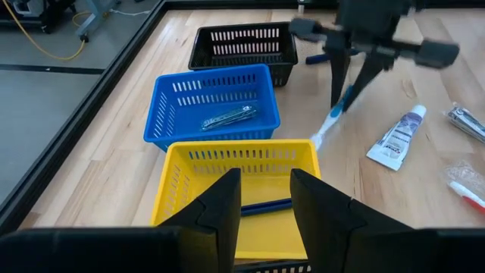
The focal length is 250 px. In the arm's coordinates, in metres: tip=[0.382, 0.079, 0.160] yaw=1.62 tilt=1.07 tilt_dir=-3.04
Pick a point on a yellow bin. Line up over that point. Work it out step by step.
Yellow bin: at (236, 155)
Where the gripper would land: (270, 256)
Offset right in the picture ≈ -0.031 m
Offset up in the picture ≈ 0.107 m
Picture right, in the arm's axes = (cos(yaw), sin(yaw)) = (cos(1.62), sin(1.62)) = (-0.049, 0.999)
Picture up, in the arm's axes = (-sin(yaw), cos(yaw)) = (-0.999, -0.049)
Move = offset right × picture right + offset up × picture up = -0.031 × (-0.049, 0.999) + 0.107 × (-0.999, -0.049) = (-0.105, -0.036) m
New position = tip + move = (0.382, 0.079) + (-0.105, -0.036) = (0.277, 0.043) m
Distance to move = √((-0.105)² + (-0.036)²) = 0.111 m
Lined up before the move (within 0.02 m)? 0.111 ≥ 0.02, so no
